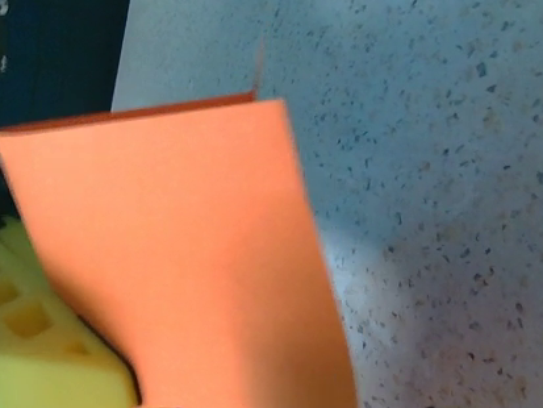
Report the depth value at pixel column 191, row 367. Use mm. 110
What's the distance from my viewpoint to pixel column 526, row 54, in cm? 14
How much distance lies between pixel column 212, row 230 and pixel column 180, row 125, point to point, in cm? 2
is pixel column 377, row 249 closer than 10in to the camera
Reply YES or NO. YES.
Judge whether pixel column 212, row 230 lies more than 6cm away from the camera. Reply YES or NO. YES.
